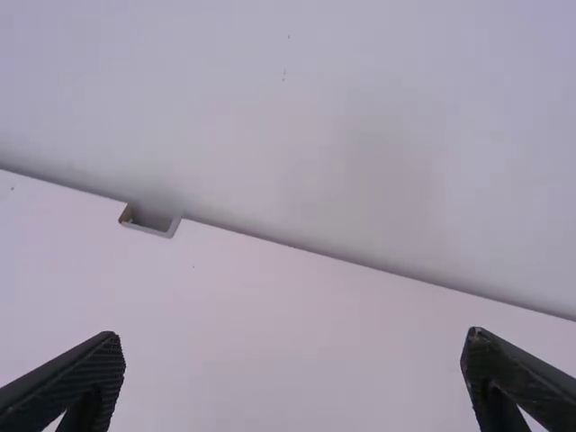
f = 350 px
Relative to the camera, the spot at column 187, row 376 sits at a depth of 319 millimeters.
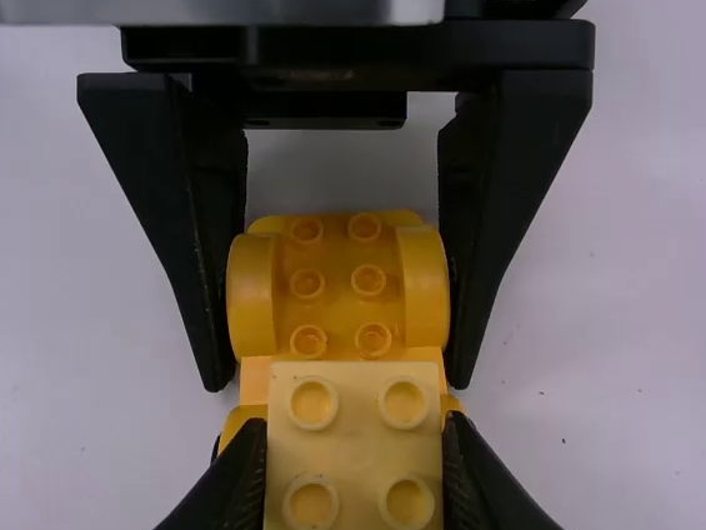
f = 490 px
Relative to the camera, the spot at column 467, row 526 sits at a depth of 72 millimeters.
